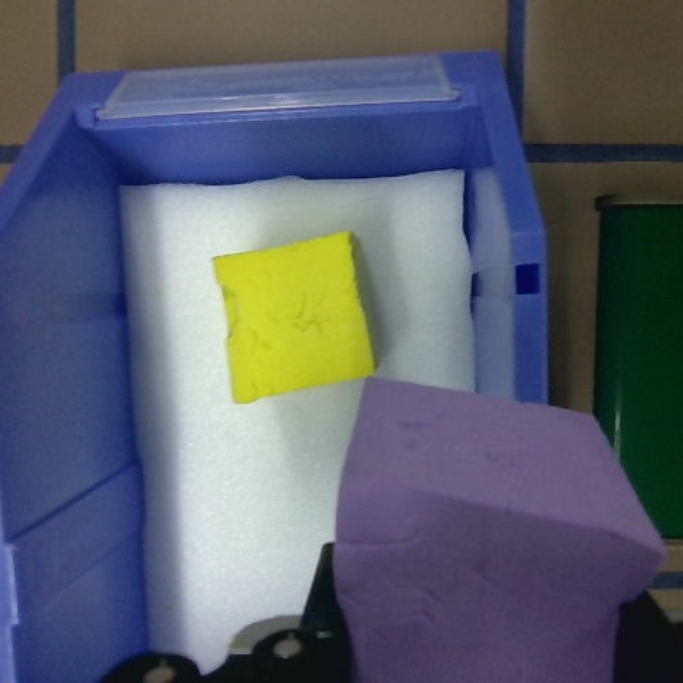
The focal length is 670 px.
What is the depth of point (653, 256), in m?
0.29
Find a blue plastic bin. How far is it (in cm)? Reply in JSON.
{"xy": [38, 272], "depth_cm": 26.0}
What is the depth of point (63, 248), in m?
0.28
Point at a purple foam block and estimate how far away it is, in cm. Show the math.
Pixel: (498, 538)
Edge pixels: (337, 530), (654, 530)
Size in the image = 654 − 337 = 317 px
Physical size ≈ 5.8 cm
Depth = focal length × physical size / size in the image = 670 × 5.8 / 317 = 12.3 cm
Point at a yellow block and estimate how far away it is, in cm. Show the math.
Pixel: (292, 305)
Edge pixels: (280, 247), (305, 388)
Size in the image = √((305 − 280)² + (388 − 247)²) = 143 px
Physical size ≈ 5.8 cm
Depth = focal length × physical size / size in the image = 670 × 5.8 / 143 = 27.2 cm
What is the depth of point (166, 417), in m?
0.33
